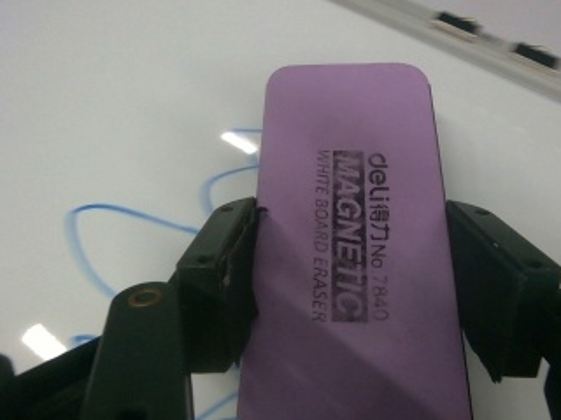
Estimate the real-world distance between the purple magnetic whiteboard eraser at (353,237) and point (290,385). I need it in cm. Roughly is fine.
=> 3 cm
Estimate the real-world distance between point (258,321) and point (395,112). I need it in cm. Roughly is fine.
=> 6 cm
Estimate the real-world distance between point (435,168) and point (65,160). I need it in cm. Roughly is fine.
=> 13 cm
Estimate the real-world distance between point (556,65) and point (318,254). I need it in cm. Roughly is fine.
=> 13 cm
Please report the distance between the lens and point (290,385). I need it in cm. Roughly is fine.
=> 8 cm
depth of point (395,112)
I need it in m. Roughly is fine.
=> 0.09 m
